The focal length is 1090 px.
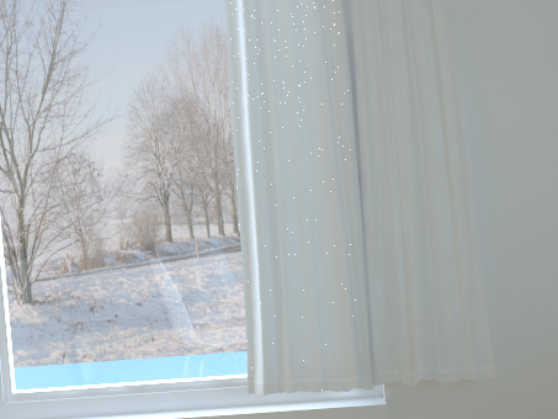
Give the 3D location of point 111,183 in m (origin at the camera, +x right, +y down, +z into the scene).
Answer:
(-0.57, -0.09, 3.68)

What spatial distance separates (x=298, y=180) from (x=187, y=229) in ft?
1.49

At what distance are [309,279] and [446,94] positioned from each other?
28.7 inches

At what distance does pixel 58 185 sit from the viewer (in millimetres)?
3683

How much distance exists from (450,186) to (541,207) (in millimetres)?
315

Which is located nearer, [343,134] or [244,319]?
[343,134]

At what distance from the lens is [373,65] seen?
3.51 meters

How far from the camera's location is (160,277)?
3.70m

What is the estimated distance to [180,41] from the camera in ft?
12.0

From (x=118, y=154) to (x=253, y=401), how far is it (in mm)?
948

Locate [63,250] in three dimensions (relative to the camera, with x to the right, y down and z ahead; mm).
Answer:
(-738, 141, 3695)

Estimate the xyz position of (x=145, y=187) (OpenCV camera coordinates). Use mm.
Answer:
(-453, -73, 3685)

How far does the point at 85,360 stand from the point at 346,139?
3.85 ft

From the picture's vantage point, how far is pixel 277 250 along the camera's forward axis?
355 centimetres

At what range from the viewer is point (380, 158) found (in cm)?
352

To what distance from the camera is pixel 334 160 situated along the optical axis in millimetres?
3469

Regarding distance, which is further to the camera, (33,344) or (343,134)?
(33,344)

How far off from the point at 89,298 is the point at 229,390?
57 cm

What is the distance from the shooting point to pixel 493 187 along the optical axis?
11.8 ft

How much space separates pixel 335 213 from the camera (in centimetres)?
348
